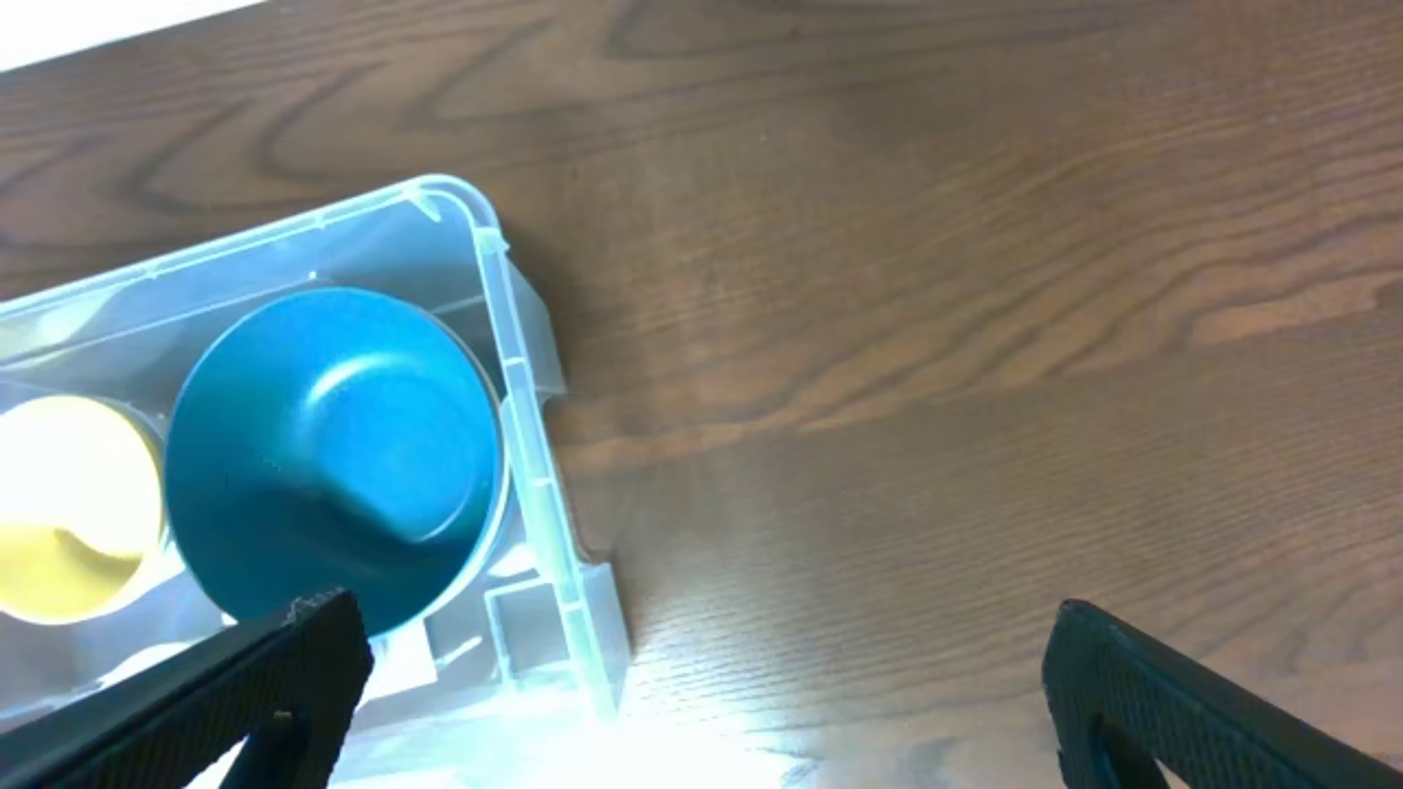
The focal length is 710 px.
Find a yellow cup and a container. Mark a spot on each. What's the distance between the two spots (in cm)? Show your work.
Yellow cup: pixel (84, 538), depth ≈ 40.1 cm
Container: pixel (494, 678), depth ≈ 41.3 cm
Offset across the image ≈ 24.6 cm
Depth offset = 41.3 - 40.1 = 1.2 cm
Total distance = √(offset across the image² + depth offset²) = √(24.6² + 1.2²) = 24.6 cm
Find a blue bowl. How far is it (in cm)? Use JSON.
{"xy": [338, 459], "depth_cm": 39.6}
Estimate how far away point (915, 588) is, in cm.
39.6
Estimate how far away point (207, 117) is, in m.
0.461
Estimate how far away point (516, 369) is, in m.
0.297
